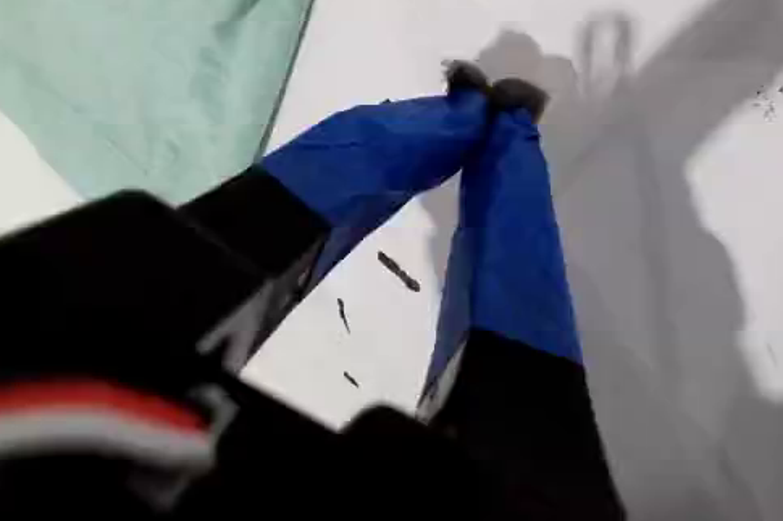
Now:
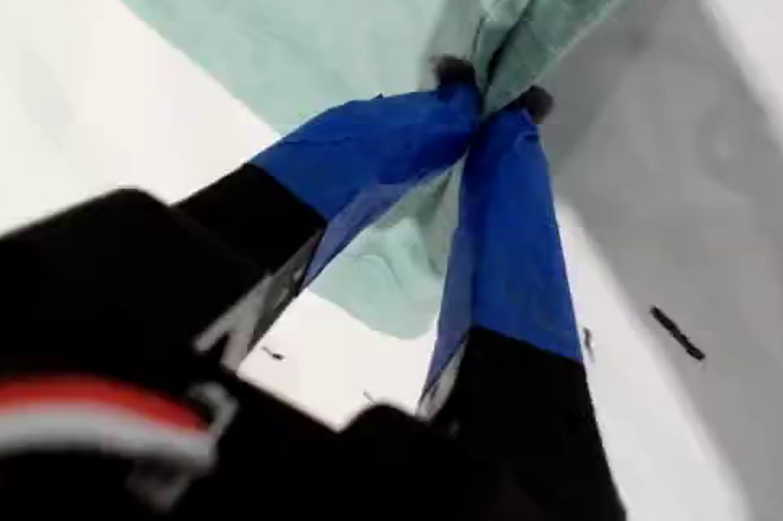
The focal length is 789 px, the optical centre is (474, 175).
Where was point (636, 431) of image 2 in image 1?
[366, 375]
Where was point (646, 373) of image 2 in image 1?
[357, 304]
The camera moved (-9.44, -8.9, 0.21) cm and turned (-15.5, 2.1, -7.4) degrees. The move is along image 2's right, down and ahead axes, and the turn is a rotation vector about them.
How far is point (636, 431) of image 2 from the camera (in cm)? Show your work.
Match in image 1: (366, 375)
Lens distortion: small
With the camera's turn undone = (366, 375) rotated by (15.5, -2.1, 7.4) degrees = (329, 142)
Parallax in x = 329 - 636 = -307 px
Pixels from centre = 329 - 474 = -145 px
Depth = (focal length * move right - pixels from centre * move ahead) / parallax = (789 * (-9.44) - (-145) * 0.21) / (-307) = (-7448.16 - (-30.45)) / (-307) = -7417.71 / (-307) = 24.2 cm
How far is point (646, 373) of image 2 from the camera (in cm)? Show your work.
Match in image 1: (357, 304)
Lens distortion: small
With the camera's turn undone = (357, 304) rotated by (15.5, -2.1, 7.4) degrees = (326, 72)
Parallax in x = 326 - 646 = -320 px
Pixels from centre = 326 - 474 = -148 px
Depth = (focal length * move right - pixels from centre * move ahead) / parallax = (789 * (-9.44) - (-148) * 0.21) / (-320) = (-7448.16 - (-31.08)) / (-320) = -7417.08 / (-320) = 23.2 cm
